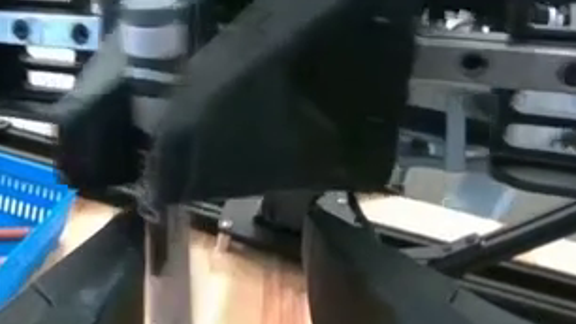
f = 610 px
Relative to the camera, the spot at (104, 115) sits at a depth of 9.2 cm.
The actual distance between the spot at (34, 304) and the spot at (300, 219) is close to 53.0 cm.
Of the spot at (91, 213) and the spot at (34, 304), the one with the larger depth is the spot at (91, 213).
